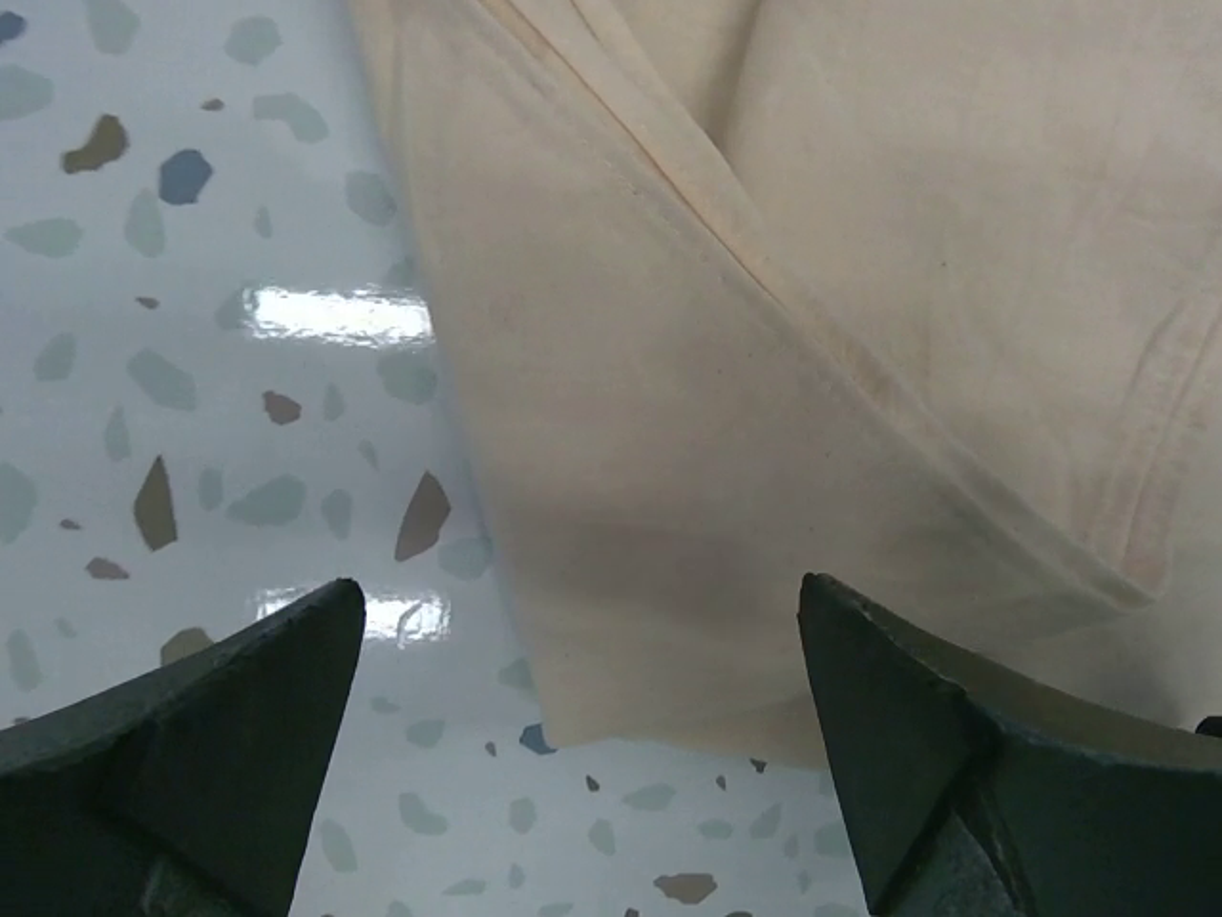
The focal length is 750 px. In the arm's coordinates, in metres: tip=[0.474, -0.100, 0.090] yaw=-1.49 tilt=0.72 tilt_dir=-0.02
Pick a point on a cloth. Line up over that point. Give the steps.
Cloth: pixel (837, 287)
Going straight down, the gripper lands at: (568, 516)
Offset right in the image ≈ 0.079 m
Offset up in the image ≈ 0.069 m
Image right, in the arm's axes = (cos(yaw), sin(yaw)) = (cos(-1.49), sin(-1.49)) = (0.081, -0.997)
Image up, in the arm's axes = (-sin(yaw), cos(yaw)) = (0.997, 0.081)
Move = offset right * image right + offset up * image up = 0.079 * (0.081, -0.997) + 0.069 * (0.997, 0.081) = (0.075, -0.073) m
Goal = tip + move = (0.474, -0.100) + (0.075, -0.073) = (0.549, -0.173) m
Distance to move = sqrt(0.075^2 + (-0.073)^2) = 0.105 m
Lined up already (within 0.02 m)? 0.105 >= 0.02, so no
